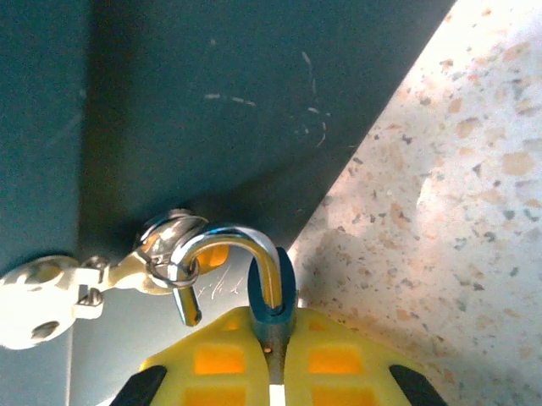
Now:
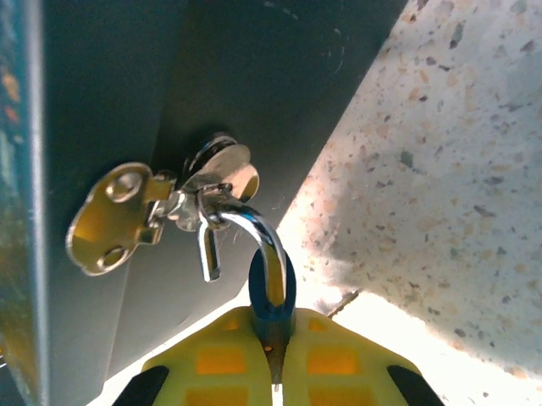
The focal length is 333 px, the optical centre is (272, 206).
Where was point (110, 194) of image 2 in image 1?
moved
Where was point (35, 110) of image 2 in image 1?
out of view
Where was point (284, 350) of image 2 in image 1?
on the gripper
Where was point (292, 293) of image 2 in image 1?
on the gripper
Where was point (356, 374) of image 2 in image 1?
on the gripper
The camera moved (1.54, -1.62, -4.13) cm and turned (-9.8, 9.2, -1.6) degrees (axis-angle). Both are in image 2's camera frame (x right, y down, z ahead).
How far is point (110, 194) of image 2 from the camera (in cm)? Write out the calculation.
Match in image 1: it moved, so can't triangulate
Depth ≈ 5.0 cm
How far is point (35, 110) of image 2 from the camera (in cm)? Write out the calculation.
Match in image 1: out of view, so can't triangulate
Depth ≈ 3.5 cm
